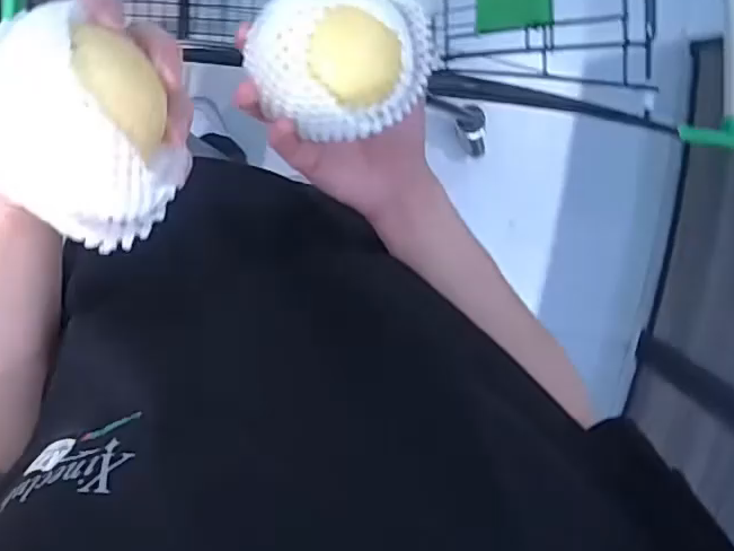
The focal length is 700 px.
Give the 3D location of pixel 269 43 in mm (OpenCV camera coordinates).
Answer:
(-50, -128, 367)

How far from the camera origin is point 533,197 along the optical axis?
1.69 m

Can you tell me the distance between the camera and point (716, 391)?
1474 mm

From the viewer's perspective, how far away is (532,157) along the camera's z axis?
1.66 metres

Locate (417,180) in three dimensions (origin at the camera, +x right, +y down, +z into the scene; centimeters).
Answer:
(3.6, -6.5, 48.1)

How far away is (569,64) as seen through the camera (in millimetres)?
840

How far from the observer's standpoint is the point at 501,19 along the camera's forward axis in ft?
3.06

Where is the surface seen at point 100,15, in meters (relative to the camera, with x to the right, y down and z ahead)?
(-0.115, -0.119, 0.280)

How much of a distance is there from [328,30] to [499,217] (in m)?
1.35

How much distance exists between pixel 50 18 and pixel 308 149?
0.22 metres

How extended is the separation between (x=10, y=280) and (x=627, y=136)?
163.2 centimetres

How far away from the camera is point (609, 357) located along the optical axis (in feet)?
5.98

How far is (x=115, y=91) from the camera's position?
0.27 metres

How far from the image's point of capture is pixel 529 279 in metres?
1.76

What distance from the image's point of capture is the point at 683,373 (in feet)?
5.22
